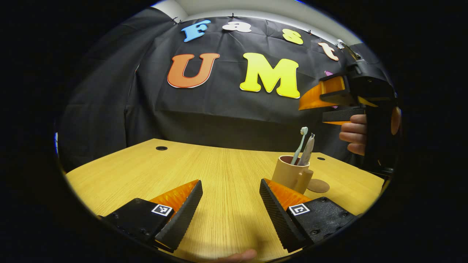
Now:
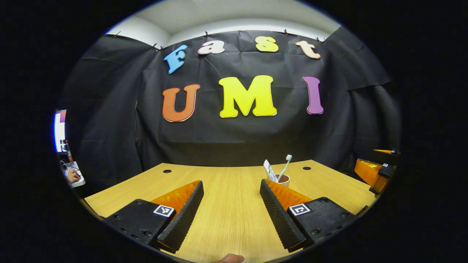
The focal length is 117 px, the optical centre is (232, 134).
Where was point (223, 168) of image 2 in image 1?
[236, 150]
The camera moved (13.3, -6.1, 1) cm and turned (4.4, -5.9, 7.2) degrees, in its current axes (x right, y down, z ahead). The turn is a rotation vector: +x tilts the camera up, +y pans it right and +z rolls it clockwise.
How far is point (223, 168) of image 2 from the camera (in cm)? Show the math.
Same point in image 1: (236, 150)
Lens distortion: too large to triangulate
Depth by eye ≈ 53.2 cm
